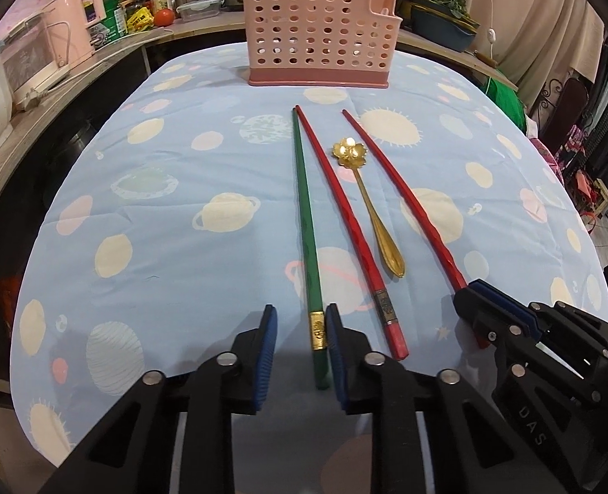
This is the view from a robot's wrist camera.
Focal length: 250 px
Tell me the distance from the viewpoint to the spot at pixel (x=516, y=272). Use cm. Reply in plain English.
It's roughly 14.5 cm from the lens.
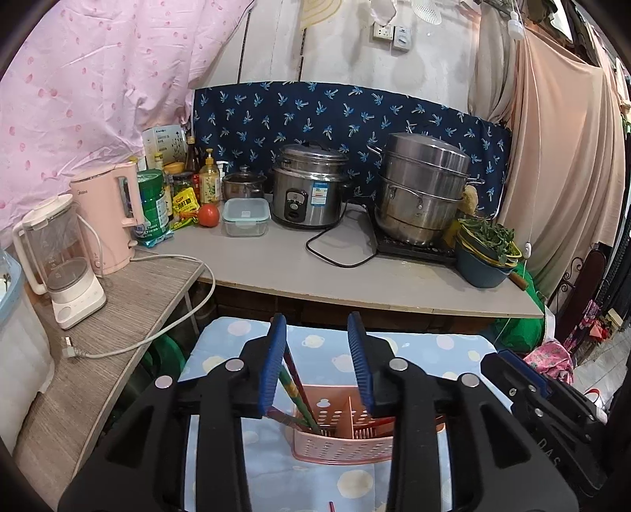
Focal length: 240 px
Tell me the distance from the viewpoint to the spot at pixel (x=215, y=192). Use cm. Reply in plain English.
It's roughly 85.3 cm from the lens.
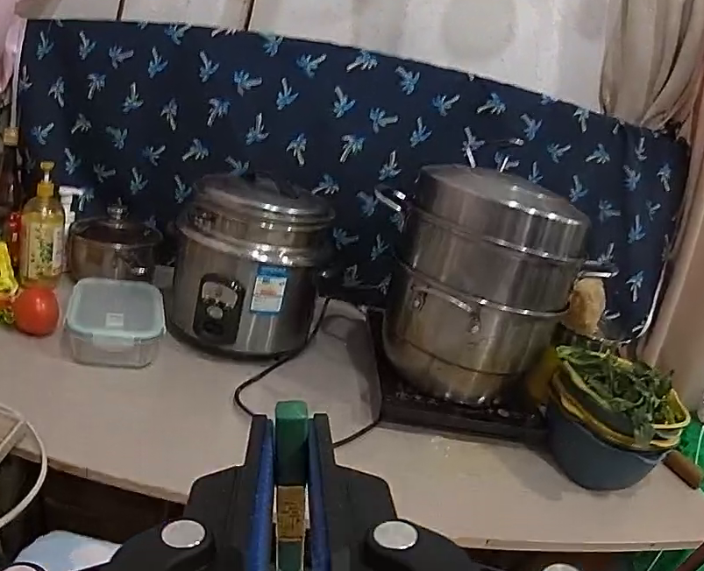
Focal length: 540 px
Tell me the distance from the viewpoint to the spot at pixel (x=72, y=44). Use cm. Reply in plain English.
It's roughly 90.5 cm from the lens.
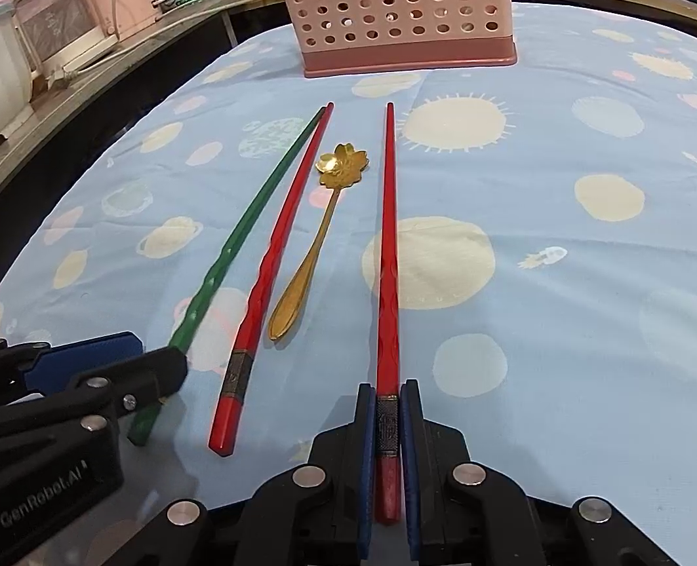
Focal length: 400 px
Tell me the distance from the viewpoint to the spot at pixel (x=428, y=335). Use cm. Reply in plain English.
It's roughly 13.8 cm from the lens.
